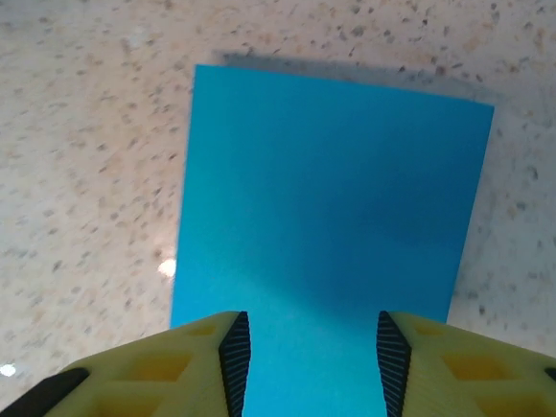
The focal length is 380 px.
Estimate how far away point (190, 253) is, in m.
0.129
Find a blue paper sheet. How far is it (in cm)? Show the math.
Location: (329, 196)
Edge pixels: (179, 234), (456, 270)
Size in pixels = sqrt((456 - 179)^2 + (270 - 234)^2) = 279 px
Physical size: about 9.1 cm
Depth = focal length * physical size / size in pixels = 380 * 9.1 / 279 = 12.4 cm
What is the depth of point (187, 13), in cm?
13.2
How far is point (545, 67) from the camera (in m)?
0.110
